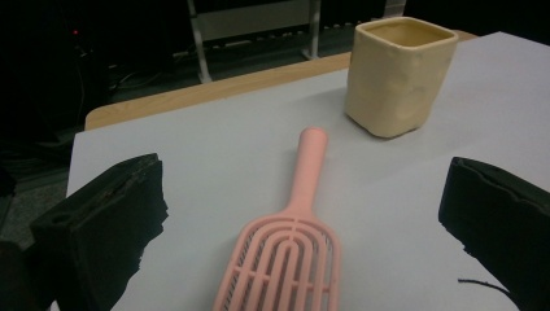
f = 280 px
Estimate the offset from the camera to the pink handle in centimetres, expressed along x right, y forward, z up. [3.9, 28.2, 1.7]
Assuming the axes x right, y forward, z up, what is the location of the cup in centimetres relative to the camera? [13.5, 26.9, 8.4]
